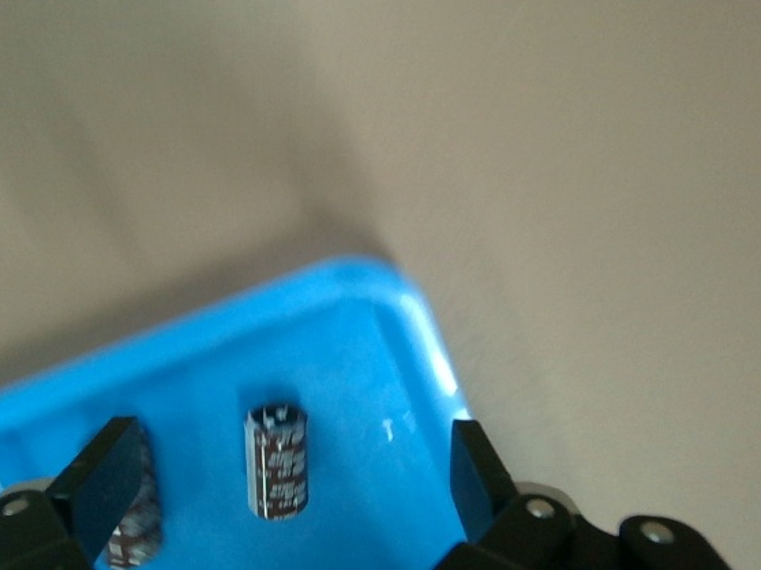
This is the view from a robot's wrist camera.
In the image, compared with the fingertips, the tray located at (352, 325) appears higher.
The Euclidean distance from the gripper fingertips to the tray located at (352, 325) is 10.2 centimeters.
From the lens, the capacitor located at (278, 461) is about 24.7 centimeters away.
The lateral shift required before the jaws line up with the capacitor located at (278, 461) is 1.3 centimeters to the left.
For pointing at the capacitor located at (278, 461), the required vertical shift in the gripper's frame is down.
